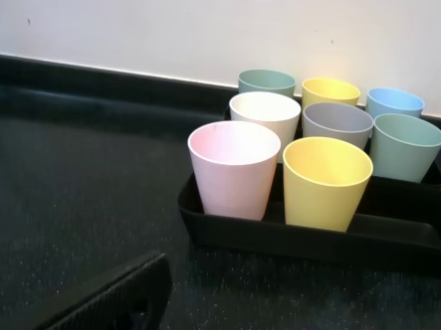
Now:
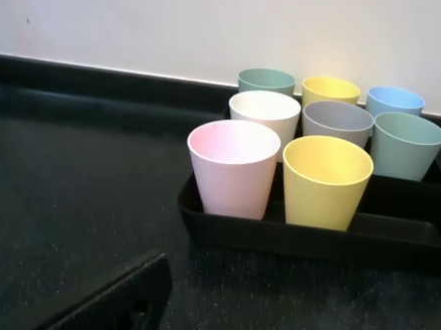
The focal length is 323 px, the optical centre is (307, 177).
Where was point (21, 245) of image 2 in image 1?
[21, 245]
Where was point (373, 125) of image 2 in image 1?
[373, 127]
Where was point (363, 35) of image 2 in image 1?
[363, 36]
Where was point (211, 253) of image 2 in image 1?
[211, 254]
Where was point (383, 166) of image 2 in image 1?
[383, 167]
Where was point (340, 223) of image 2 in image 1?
[340, 224]
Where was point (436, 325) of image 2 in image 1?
[435, 326]
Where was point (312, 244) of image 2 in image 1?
[311, 244]
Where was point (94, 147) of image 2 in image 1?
[94, 147]
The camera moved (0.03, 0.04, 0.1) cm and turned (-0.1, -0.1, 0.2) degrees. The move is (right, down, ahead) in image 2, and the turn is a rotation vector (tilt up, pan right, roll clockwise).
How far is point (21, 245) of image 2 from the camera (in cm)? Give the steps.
Same point in image 1: (21, 245)
Lens distortion: small
Corrected for the turn = (21, 245) rotated by (0.1, 0.1, -0.2) degrees = (22, 245)
Shift in x = 22 - 21 = 1 px, too small to triangulate
Depth by eye: about 26.7 cm
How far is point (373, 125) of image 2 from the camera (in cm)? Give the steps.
Same point in image 1: (373, 127)
Lens distortion: small
Corrected for the turn = (373, 127) rotated by (0.1, 0.1, -0.2) degrees = (373, 126)
Shift in y = 126 - 125 = 1 px, too small to triangulate
Depth by eye: about 37.1 cm
